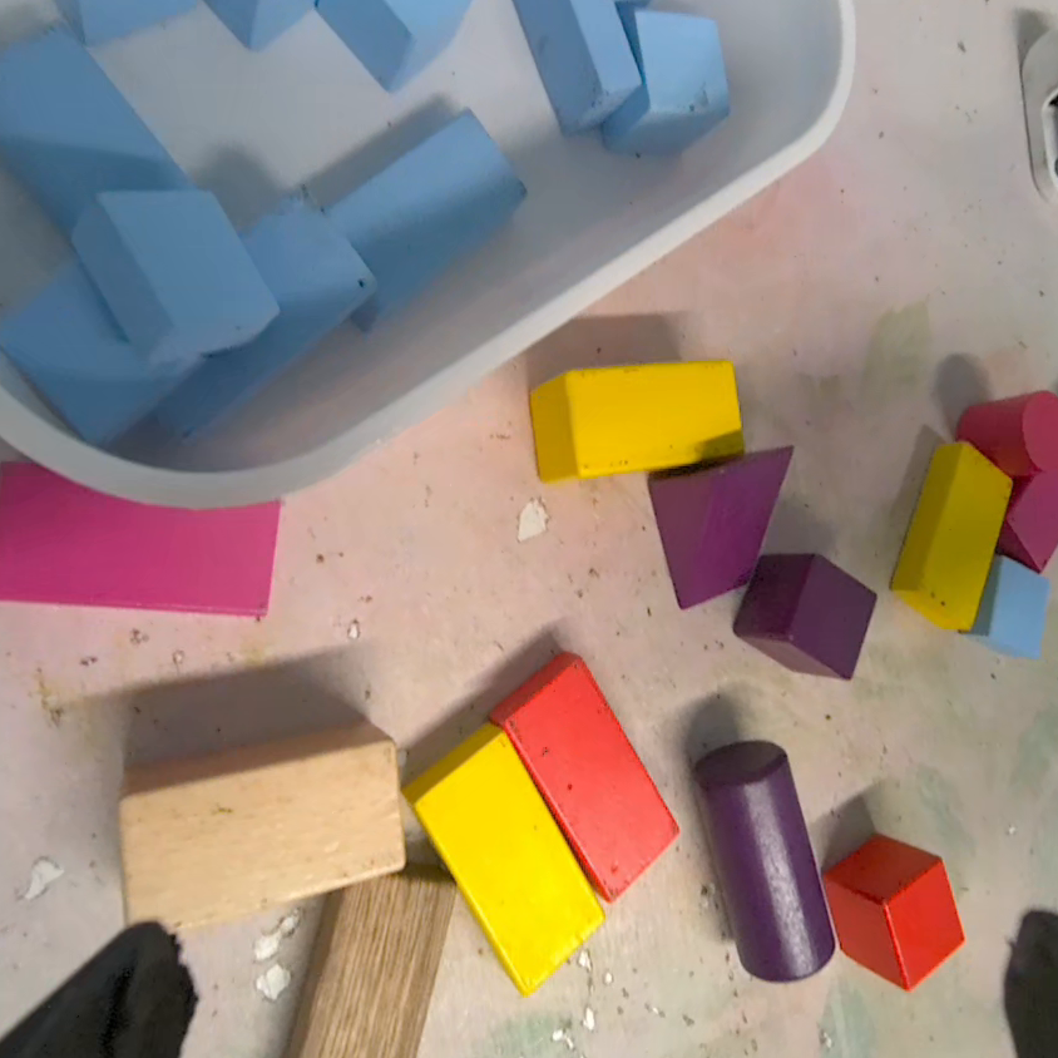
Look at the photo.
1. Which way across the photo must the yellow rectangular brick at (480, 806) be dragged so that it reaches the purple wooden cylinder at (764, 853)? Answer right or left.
Right.
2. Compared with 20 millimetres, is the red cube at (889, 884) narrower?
No.
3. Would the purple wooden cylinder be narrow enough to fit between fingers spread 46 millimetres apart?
Yes.
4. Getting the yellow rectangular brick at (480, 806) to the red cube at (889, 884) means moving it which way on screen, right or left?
Right.
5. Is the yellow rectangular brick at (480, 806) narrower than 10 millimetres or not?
No.
